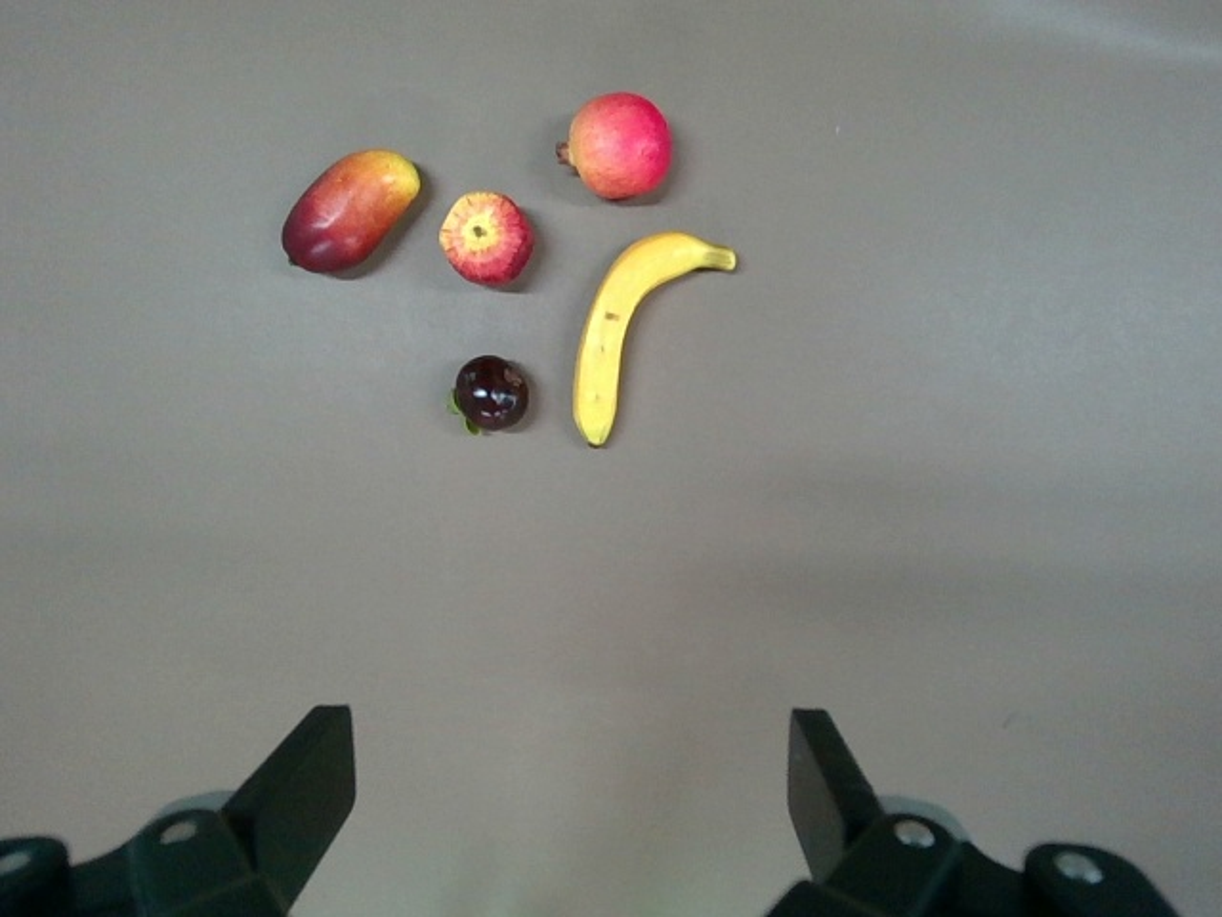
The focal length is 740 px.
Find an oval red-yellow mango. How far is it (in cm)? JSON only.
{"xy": [358, 199], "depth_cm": 56.3}
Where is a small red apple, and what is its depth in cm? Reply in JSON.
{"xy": [485, 237], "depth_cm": 55.4}
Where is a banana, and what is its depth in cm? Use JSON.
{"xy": [655, 258], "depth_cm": 57.9}
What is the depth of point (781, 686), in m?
0.655
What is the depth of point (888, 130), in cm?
59.5
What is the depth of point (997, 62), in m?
0.585
